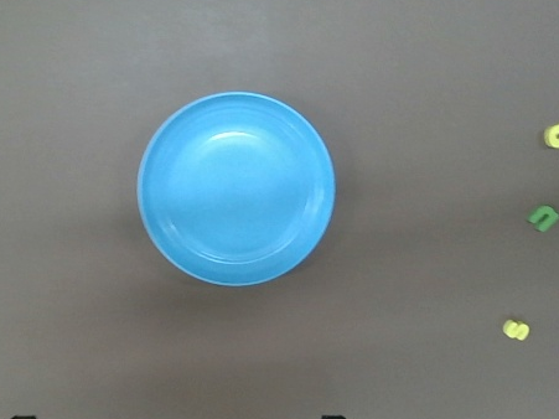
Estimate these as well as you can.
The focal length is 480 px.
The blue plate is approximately 19.6 centimetres in width.
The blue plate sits 49.7 centimetres from the camera.
